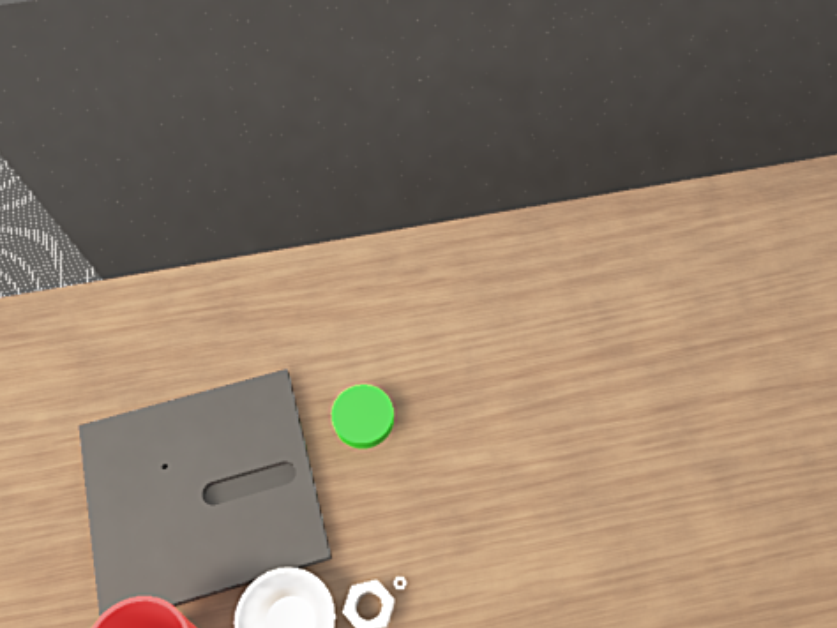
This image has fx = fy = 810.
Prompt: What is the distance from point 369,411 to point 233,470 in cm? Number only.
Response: 13.8

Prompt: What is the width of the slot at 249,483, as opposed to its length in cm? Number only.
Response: 2.2

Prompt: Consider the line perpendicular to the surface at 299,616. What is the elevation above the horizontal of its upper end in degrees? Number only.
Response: 90

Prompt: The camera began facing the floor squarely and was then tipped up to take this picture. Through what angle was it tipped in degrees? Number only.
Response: 26

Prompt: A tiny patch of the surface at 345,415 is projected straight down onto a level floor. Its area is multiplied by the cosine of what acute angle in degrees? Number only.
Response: 0

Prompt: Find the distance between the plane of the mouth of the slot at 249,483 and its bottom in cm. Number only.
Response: 1.0

